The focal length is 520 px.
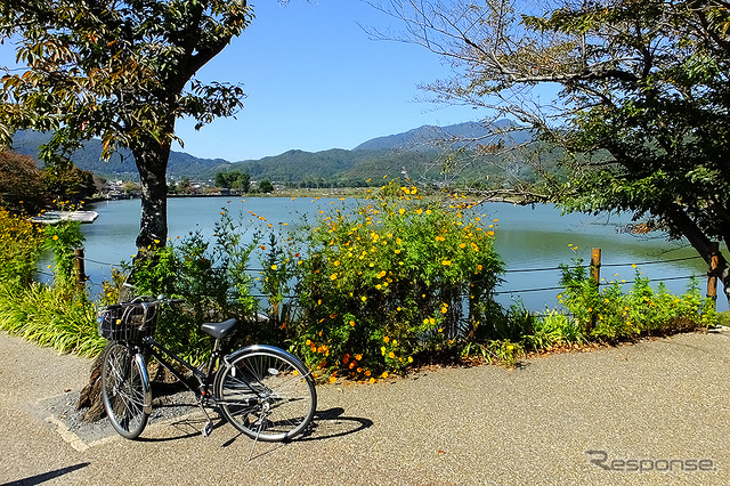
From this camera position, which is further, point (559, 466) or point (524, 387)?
point (524, 387)

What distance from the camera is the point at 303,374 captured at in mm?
3334

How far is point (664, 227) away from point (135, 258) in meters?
7.45

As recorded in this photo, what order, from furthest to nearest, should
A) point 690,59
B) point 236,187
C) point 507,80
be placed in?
point 236,187 > point 507,80 > point 690,59

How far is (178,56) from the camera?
4312mm

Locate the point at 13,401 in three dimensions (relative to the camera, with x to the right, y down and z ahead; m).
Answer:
(-2.87, 1.29, 4.27)

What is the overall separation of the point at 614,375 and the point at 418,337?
1762mm

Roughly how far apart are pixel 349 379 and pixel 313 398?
3.98ft

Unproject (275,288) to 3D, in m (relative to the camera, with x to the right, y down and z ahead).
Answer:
(-0.85, 0.43, 4.98)

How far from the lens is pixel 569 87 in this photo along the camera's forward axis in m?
7.57

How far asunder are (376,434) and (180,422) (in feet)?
4.60

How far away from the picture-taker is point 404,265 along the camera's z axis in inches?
184

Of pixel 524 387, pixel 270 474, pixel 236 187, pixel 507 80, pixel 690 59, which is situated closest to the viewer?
pixel 270 474

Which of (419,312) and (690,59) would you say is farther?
(690,59)

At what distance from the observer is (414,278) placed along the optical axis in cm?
474

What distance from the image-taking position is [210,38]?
4426 mm

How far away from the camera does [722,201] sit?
22.0ft

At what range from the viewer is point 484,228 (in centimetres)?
549

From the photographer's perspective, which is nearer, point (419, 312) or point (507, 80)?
point (419, 312)

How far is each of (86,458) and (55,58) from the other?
255 cm

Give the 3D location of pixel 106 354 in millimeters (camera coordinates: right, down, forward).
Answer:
(-1815, 781, 3678)

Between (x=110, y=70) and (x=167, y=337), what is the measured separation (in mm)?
2348

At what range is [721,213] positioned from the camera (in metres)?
6.79
